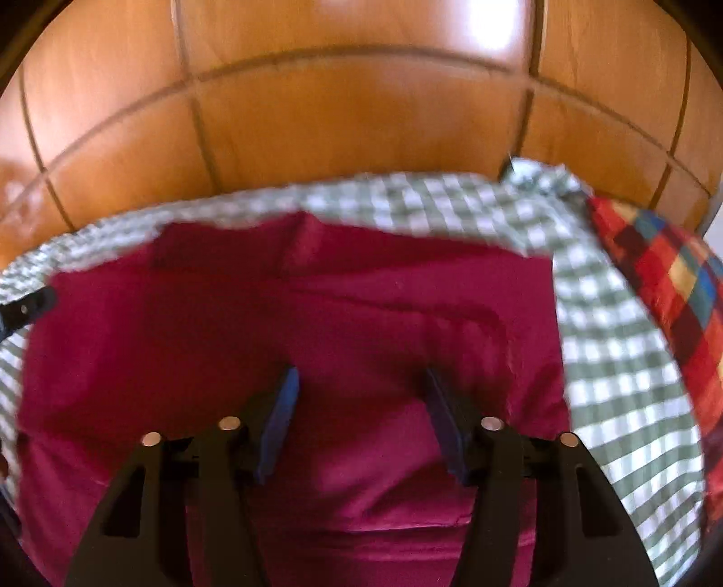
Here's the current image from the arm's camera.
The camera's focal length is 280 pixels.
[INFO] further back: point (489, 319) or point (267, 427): Point (489, 319).
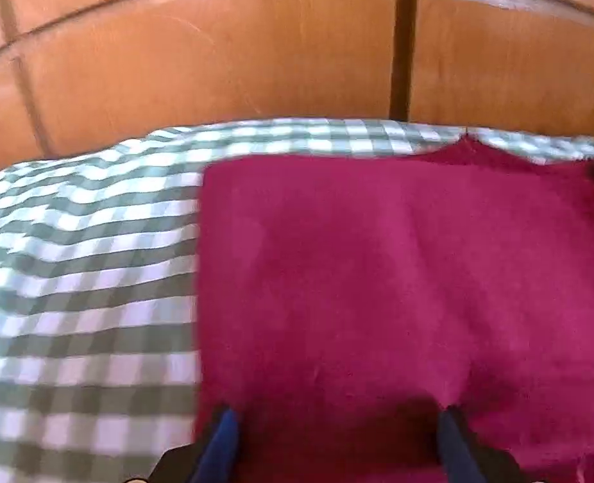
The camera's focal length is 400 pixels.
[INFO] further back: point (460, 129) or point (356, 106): Point (356, 106).
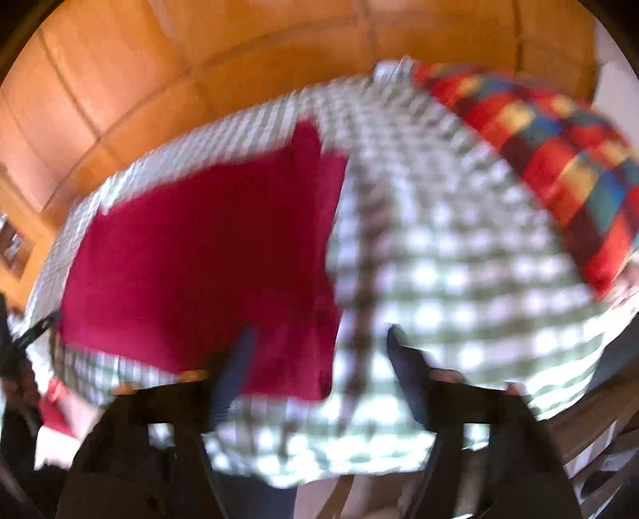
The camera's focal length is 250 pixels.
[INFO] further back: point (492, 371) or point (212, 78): Point (212, 78).
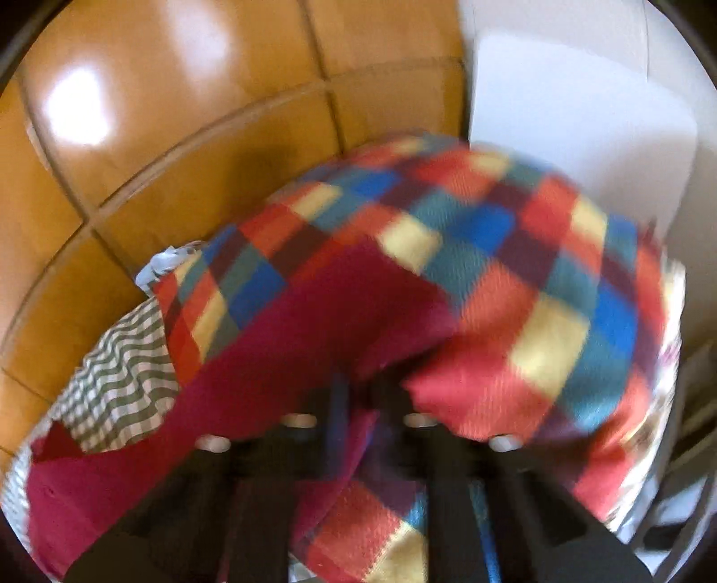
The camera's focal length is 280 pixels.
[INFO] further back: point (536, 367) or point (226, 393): Point (226, 393).
